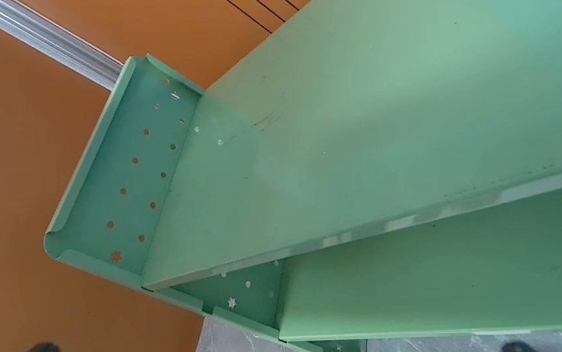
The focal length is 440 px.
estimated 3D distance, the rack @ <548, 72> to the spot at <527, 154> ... 3 centimeters
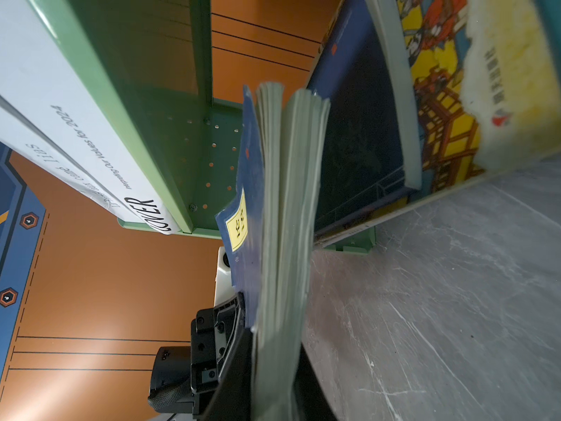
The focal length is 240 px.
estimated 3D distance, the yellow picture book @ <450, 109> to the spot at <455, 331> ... 22 centimeters
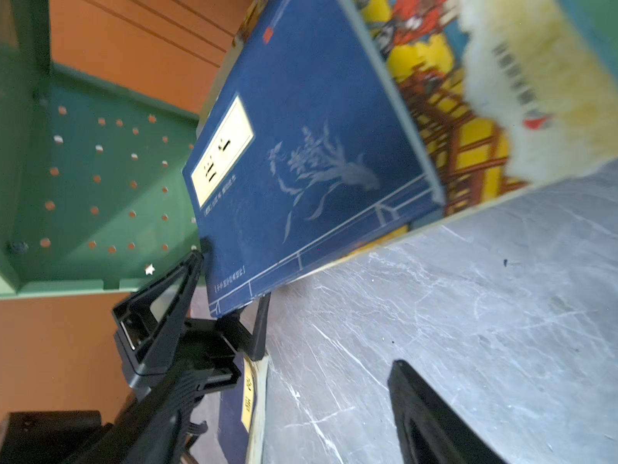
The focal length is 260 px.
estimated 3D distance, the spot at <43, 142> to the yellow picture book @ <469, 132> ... 32 centimeters
